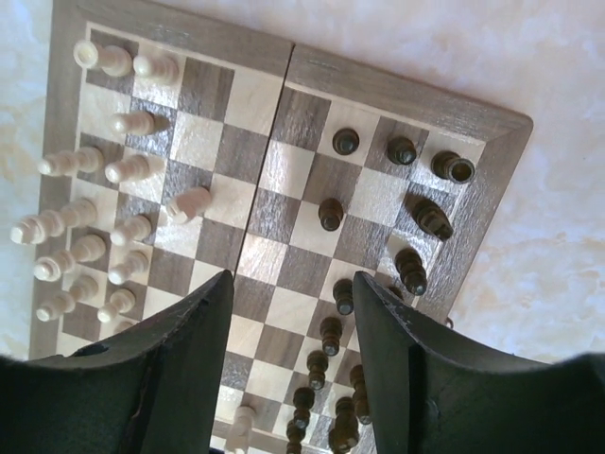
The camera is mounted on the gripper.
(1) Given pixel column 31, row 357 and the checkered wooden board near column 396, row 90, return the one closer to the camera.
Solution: That's the checkered wooden board near column 396, row 90.
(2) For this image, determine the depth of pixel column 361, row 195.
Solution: Depth: 8.9 inches.
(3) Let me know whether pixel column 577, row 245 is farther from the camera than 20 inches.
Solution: no
